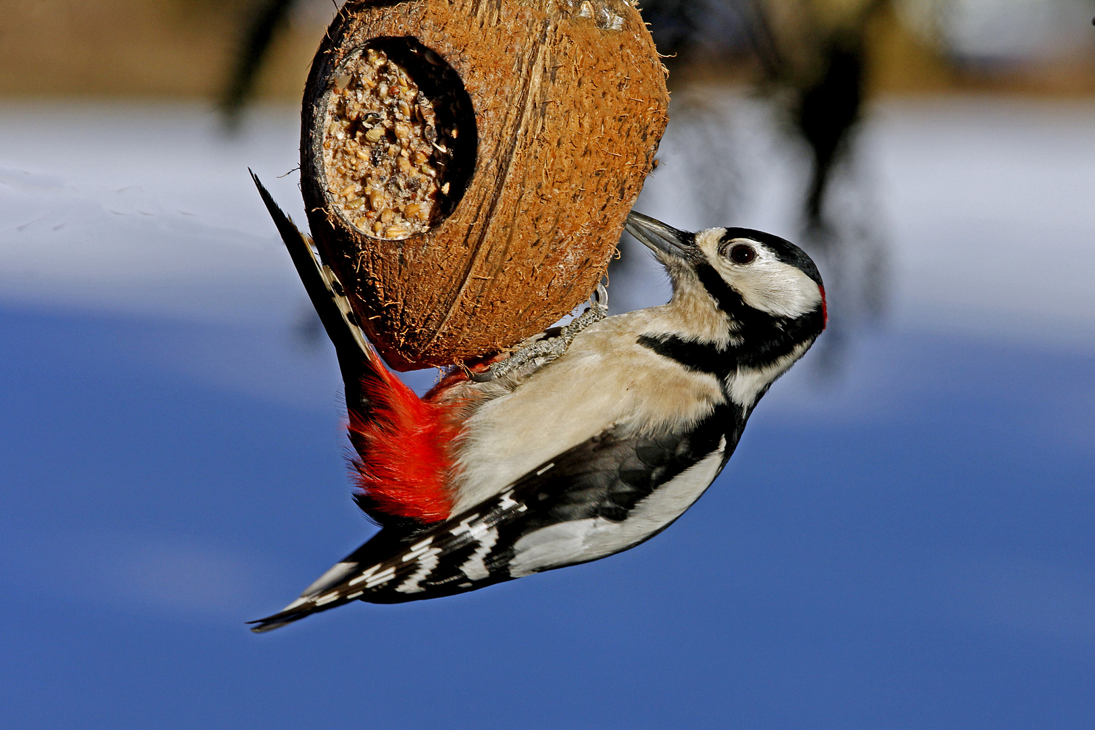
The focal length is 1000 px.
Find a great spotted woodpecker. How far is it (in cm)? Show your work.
Position in the image: (559, 424)
Opposite edges: (252, 629), (821, 297)
Apparent span = sqrt((821 - 252)^2 + (629 - 297)^2) = 659 px
Real span ≈ 17.2 cm
Depth = focal length * real span / apparent span = 1000 * 17.2 / 659 = 26.1 cm
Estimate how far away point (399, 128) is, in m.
0.210
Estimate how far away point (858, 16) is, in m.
0.228
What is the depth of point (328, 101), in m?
0.210
